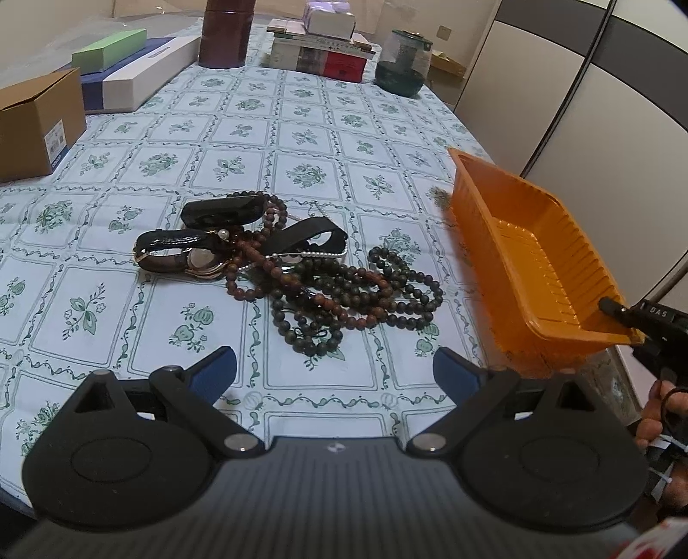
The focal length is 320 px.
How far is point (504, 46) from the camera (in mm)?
1328

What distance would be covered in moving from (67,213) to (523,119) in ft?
5.762

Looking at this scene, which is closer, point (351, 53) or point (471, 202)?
point (471, 202)

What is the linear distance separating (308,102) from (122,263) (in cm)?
42.5

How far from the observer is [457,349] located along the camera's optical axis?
23.7cm

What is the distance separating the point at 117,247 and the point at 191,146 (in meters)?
0.175

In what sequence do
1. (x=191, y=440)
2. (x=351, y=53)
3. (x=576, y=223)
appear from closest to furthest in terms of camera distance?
(x=191, y=440) → (x=576, y=223) → (x=351, y=53)

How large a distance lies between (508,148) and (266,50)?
1.301 m

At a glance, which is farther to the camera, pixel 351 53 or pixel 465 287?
pixel 351 53

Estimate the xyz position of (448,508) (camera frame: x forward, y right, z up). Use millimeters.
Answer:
(41, 19, -40)

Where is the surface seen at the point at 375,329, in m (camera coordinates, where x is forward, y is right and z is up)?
(0.235, 0.030, -0.042)

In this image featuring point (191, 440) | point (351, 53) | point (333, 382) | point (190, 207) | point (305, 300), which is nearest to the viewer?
point (191, 440)

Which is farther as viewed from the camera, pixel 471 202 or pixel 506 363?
pixel 471 202

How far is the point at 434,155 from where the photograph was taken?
476 mm

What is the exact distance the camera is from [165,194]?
274 millimetres

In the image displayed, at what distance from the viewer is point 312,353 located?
0.205m

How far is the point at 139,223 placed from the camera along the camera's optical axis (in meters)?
0.242

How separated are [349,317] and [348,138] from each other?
30.3 cm

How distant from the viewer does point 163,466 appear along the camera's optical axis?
47 mm

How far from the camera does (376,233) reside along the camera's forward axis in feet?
1.003

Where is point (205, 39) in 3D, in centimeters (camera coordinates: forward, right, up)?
(51.4, -27.9, 49.8)

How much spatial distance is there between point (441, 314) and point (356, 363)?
0.308 ft

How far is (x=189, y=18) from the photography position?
1038 millimetres
